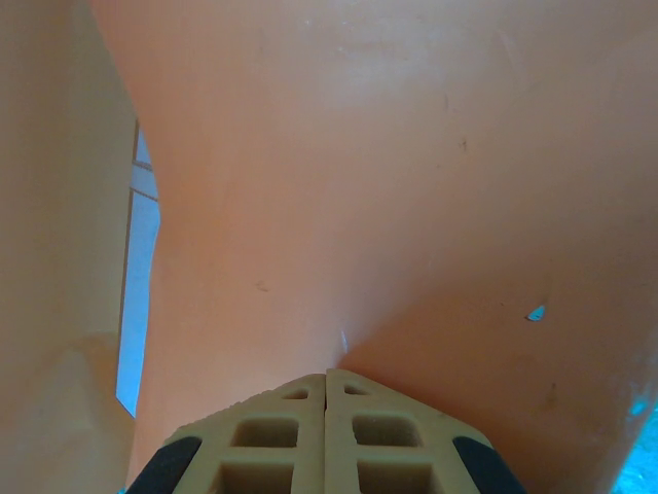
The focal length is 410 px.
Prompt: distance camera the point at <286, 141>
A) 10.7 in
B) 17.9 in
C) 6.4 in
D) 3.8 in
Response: D

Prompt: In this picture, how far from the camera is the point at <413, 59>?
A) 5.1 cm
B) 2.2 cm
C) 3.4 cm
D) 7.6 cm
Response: D

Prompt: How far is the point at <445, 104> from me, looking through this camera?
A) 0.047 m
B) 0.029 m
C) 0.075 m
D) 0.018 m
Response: C

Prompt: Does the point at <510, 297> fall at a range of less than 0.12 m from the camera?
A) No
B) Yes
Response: B

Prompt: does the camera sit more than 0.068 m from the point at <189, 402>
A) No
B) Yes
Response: B

